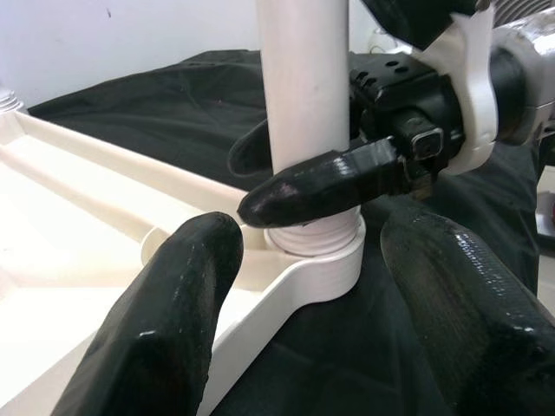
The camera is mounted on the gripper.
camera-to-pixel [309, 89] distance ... 5.6 inches
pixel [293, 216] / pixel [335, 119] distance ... 1.8 inches
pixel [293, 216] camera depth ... 5.7 inches
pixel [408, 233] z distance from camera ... 3.3 inches
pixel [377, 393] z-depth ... 5.6 inches
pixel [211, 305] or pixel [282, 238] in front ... Pixel [211, 305]
